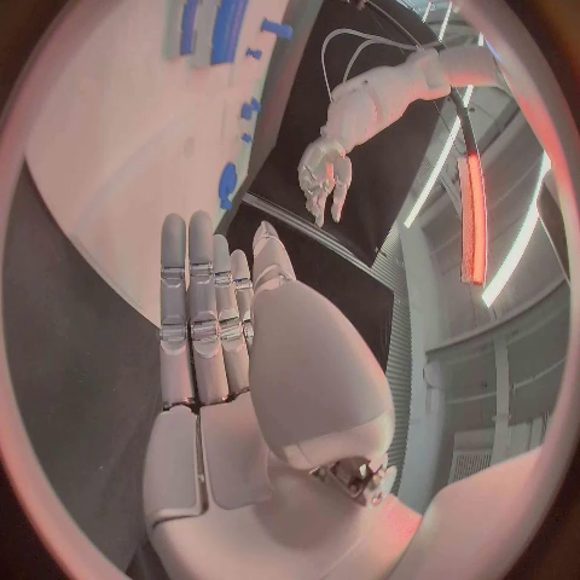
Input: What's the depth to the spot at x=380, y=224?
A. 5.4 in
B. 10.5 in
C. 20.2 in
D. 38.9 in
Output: D
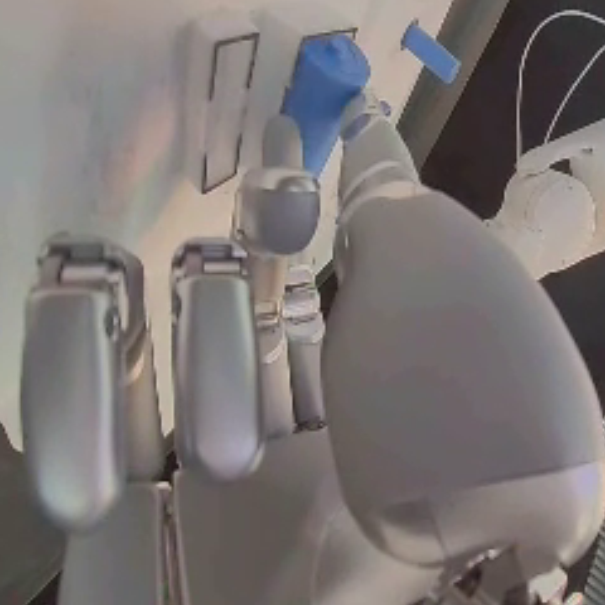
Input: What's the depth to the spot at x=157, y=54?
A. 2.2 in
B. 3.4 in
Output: B
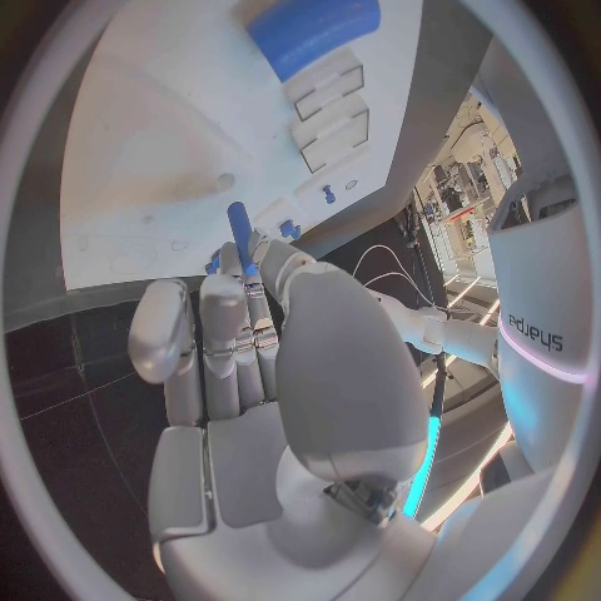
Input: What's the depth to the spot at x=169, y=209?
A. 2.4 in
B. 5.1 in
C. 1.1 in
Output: B
